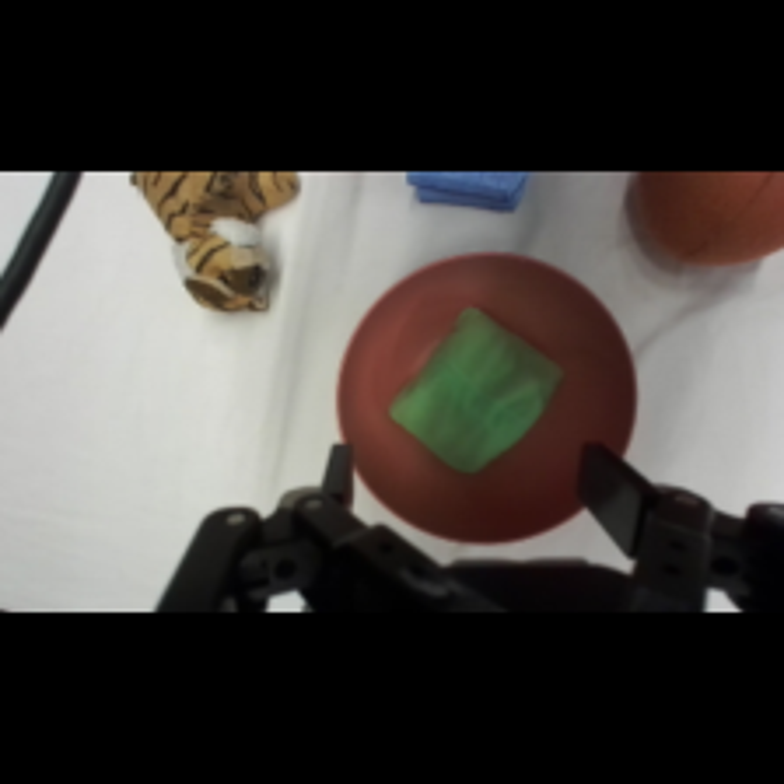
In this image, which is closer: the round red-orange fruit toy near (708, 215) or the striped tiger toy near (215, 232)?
the round red-orange fruit toy
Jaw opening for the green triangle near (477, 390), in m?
roughly 0.083m
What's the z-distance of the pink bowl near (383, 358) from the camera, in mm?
roughly 291mm
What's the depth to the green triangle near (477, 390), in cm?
roughly 29.4cm
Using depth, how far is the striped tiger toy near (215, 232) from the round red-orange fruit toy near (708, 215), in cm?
roughly 28.8cm
